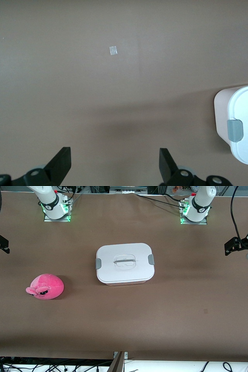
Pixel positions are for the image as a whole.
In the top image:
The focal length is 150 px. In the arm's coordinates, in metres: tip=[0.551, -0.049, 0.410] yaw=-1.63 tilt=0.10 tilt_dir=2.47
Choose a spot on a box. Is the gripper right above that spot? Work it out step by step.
Box: pixel (238, 116)
Spot straight below the gripper: (128, 92)
Error right in the image ≈ 0.315 m
Error up in the image ≈ -0.046 m
Image right, in the arm's axes = (cos(yaw), sin(yaw)) = (cos(-1.63), sin(-1.63)) = (-0.059, -0.998)
Image up, in the arm's axes = (-sin(yaw), cos(yaw)) = (0.998, -0.059)
Move = error right × image right + error up × image up = 0.315 × (-0.059, -0.998) + (-0.046) × (0.998, -0.059) = (-0.064, -0.312) m
Target = tip + move = (0.551, -0.049) + (-0.064, -0.312) = (0.487, -0.361) m
Distance to move = √((-0.064)² + (-0.312)²) = 0.318 m
Lined up (within 0.02 m)? 0.318 ≥ 0.02, so no
